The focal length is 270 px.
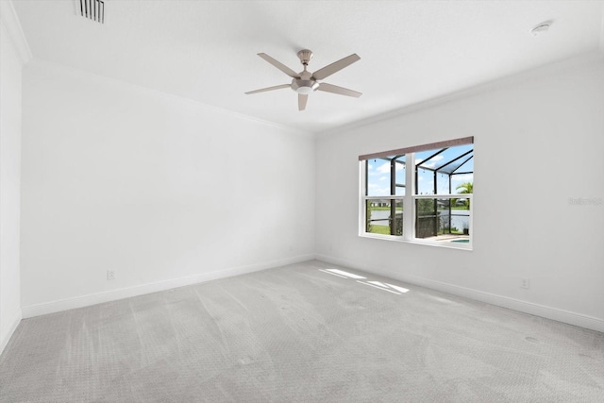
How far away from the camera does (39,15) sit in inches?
81.7

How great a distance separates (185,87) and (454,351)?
396cm

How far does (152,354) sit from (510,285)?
145 inches

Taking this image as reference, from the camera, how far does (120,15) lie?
2.07m

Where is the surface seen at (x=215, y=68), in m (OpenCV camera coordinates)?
(-0.92, -1.42, 2.87)

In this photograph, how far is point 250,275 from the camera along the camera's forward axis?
4371 mm

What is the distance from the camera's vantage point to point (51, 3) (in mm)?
1947

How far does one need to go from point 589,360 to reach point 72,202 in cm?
499

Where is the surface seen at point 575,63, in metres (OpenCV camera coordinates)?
(2.67, -1.35, 2.62)

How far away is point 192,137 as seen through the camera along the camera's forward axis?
152 inches

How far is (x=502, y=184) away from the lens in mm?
3119

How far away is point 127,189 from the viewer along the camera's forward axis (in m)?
3.33

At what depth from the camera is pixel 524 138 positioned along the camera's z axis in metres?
2.96

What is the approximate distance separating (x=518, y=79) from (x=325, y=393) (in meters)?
3.62

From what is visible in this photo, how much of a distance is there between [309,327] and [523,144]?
3.04 m

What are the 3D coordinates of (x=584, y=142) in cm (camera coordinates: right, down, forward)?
(275, -57, 261)

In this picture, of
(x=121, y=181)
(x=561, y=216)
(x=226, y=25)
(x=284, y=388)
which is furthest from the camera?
(x=121, y=181)

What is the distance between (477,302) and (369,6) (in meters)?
3.34

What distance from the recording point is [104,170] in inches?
125

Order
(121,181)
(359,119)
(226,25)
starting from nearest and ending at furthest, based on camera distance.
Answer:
(226,25) → (121,181) → (359,119)

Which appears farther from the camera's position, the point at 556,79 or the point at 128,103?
the point at 128,103

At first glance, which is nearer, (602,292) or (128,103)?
(602,292)

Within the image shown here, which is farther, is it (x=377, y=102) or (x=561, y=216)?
(x=377, y=102)
